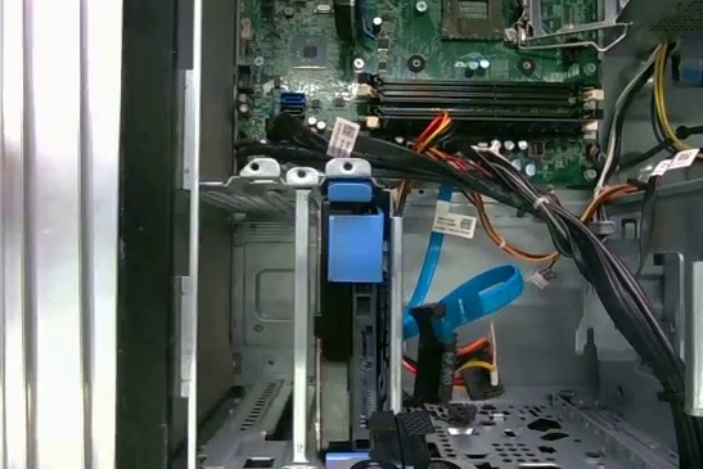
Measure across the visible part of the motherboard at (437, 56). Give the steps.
Real size ≈ 24.3 cm
Edges: (239, 56), (599, 56)
Apparent size = 599 − 239 = 360 px
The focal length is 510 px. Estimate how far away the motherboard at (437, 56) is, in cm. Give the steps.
Depth = focal length × real size / apparent size = 510 × 24.3 / 360 = 34.4 cm
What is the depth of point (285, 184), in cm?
20.2
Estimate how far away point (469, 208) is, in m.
0.356
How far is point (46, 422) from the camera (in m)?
0.352
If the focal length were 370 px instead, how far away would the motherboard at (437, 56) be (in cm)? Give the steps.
Depth = focal length × real size / apparent size = 370 × 24.3 / 360 = 25.0 cm
